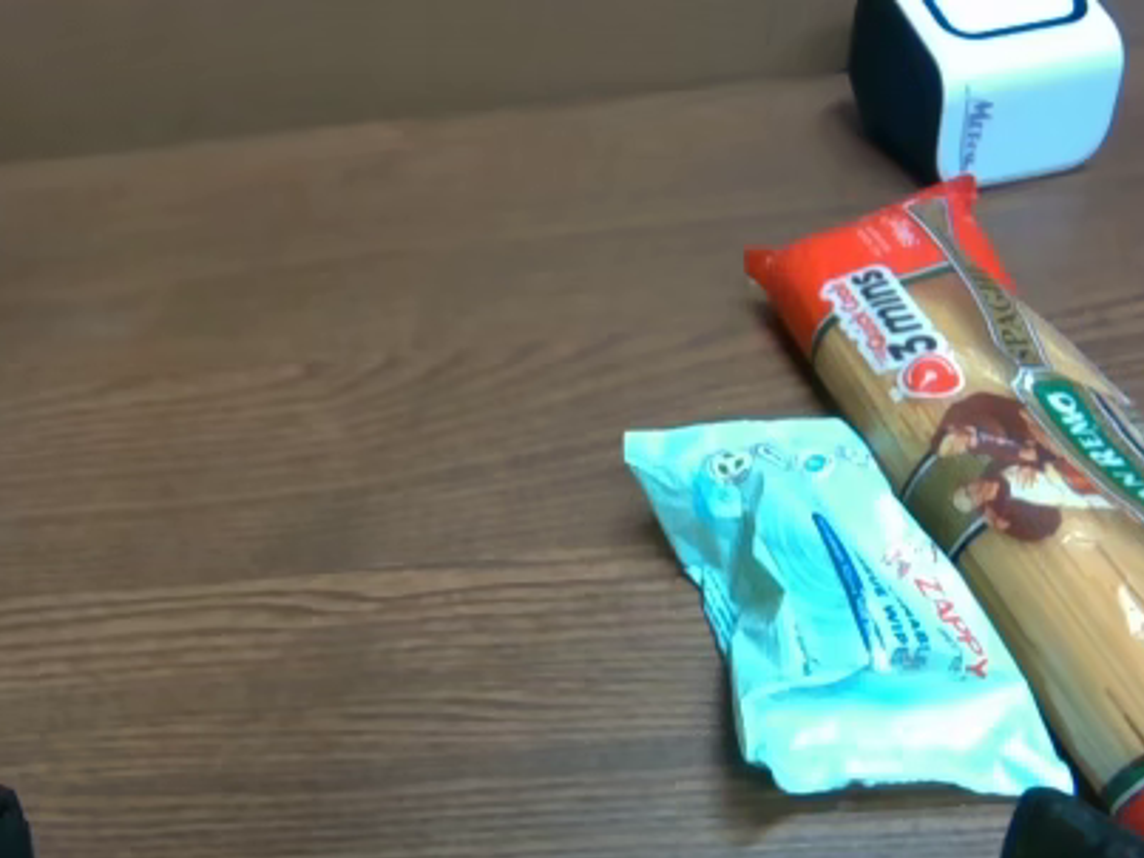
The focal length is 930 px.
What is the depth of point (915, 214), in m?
0.353
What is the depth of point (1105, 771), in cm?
21.9
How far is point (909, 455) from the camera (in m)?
0.290
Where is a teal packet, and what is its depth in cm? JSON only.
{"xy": [881, 691], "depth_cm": 23.4}
